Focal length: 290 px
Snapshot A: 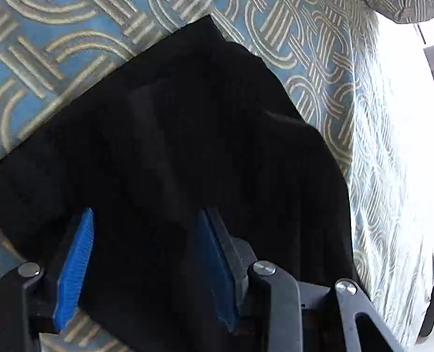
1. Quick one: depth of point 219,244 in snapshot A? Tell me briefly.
I'd estimate 93 mm.
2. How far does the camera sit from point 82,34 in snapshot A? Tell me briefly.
Looks like 100 mm.
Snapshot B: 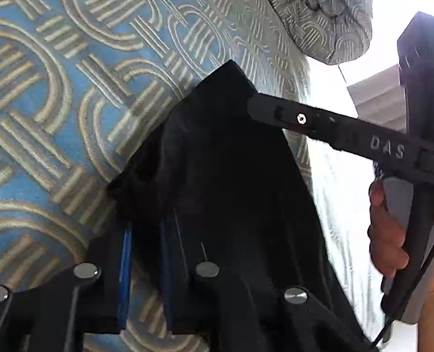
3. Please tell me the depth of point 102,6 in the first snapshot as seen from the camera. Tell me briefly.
Estimated at 106 mm.
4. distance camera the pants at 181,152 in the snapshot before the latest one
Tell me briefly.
The depth is 130 mm.
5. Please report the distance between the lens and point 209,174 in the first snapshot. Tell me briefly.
I'd estimate 141 mm.
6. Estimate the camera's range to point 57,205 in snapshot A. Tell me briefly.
I'd estimate 93 mm.
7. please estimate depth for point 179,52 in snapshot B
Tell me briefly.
It's about 167 mm away.
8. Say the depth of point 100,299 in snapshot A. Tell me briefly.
The depth is 103 mm.
